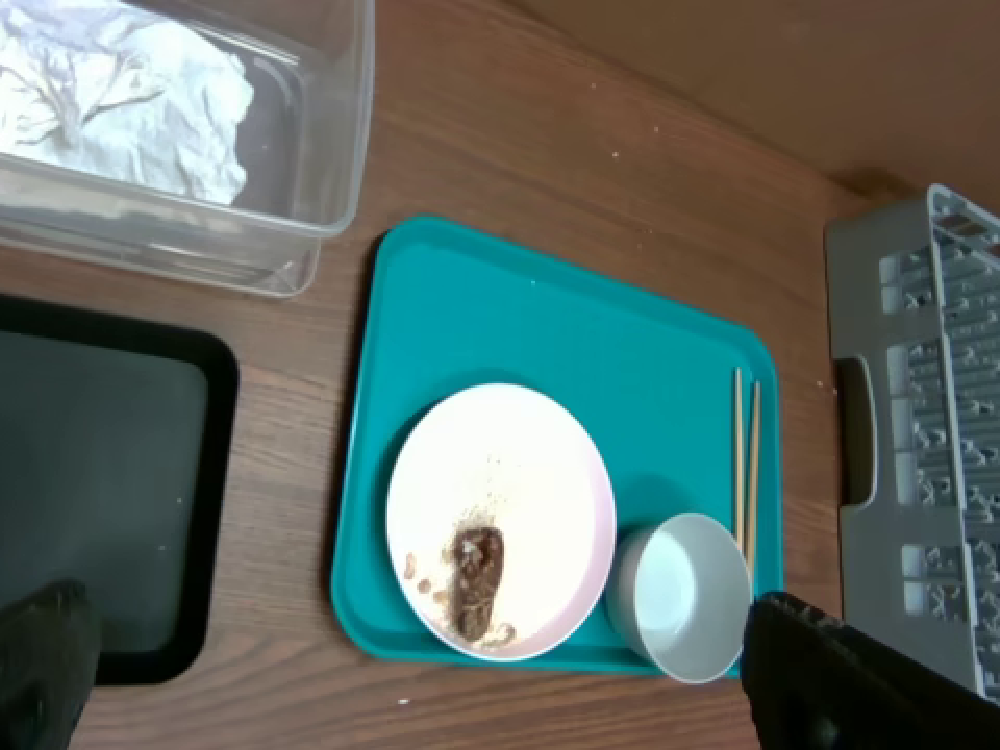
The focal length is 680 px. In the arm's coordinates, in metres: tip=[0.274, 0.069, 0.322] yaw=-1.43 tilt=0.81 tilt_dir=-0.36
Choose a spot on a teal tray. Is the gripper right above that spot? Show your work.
Teal tray: pixel (488, 313)
Spot straight below the gripper: (160, 554)
Error right in the image ≈ 0.220 m
Error up in the image ≈ 0.178 m
Image right, in the arm's axes = (cos(yaw), sin(yaw)) = (cos(-1.43), sin(-1.43)) = (0.140, -0.990)
Image up, in the arm's axes = (-sin(yaw), cos(yaw)) = (0.990, 0.140)
Move = error right × image right + error up × image up = 0.220 × (0.140, -0.990) + 0.178 × (0.990, 0.140) = (0.207, -0.193) m
Goal = tip + move = (0.274, 0.069) + (0.207, -0.193) = (0.481, -0.124) m
Distance to move = √(0.207² + (-0.193)²) = 0.283 m
Lined up (within 0.02 m)? 0.283 ≥ 0.02, so no
